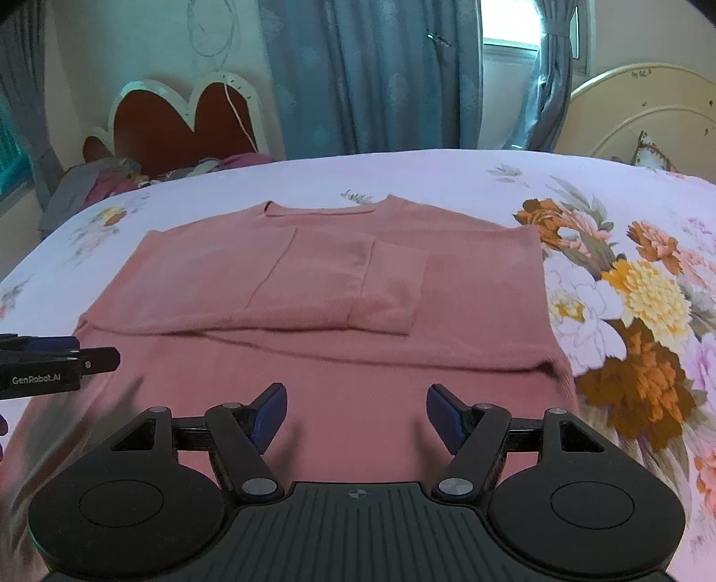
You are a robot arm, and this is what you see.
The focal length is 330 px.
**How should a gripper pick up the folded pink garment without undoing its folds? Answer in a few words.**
Grip several layers gently and lift slowly.

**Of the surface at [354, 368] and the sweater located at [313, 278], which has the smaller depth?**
When the surface at [354, 368] and the sweater located at [313, 278] are compared by distance to the camera, the closer is the surface at [354, 368].

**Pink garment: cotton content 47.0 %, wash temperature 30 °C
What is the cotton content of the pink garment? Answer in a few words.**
47.0 %

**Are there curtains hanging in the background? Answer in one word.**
Yes

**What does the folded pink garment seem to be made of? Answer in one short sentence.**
It seems to be made of soft knitted fabric.

